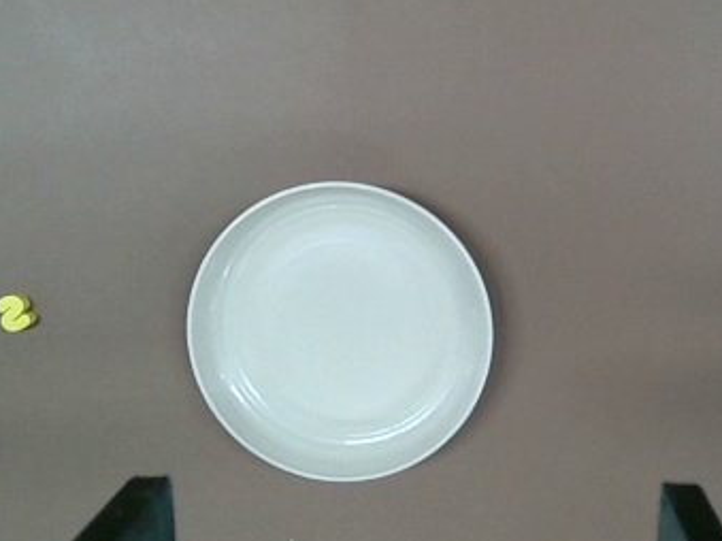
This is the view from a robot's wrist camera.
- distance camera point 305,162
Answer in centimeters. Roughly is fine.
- 55 cm
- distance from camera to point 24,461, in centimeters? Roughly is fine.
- 63 cm
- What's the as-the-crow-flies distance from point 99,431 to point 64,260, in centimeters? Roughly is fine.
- 12 cm
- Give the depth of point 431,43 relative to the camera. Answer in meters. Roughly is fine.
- 0.52 m
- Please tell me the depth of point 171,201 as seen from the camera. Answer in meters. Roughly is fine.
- 0.57 m
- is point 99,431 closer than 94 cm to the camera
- yes
